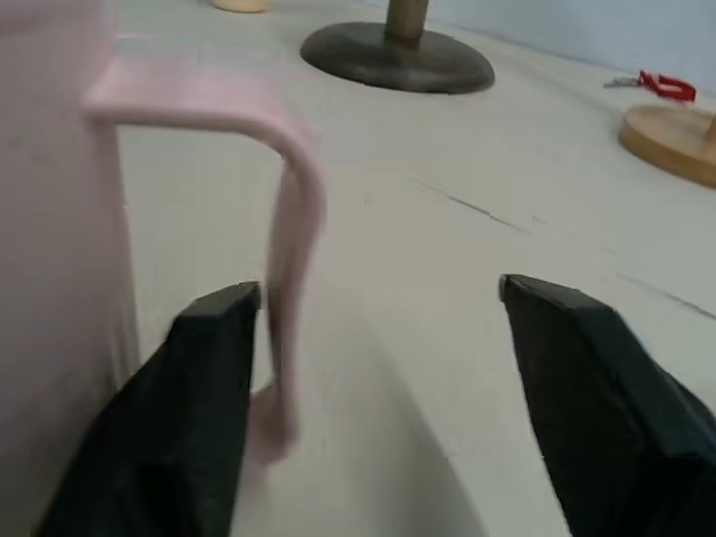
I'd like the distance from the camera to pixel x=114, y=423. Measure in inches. around 2.6 inches
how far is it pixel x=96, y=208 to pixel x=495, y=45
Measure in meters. around 0.539 meters
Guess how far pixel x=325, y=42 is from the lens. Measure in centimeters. around 39.6 centimeters
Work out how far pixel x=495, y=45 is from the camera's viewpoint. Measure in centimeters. around 52.6 centimeters
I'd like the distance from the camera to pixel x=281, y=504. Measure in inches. around 4.4 inches
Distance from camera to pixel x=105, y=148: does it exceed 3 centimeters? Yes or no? yes
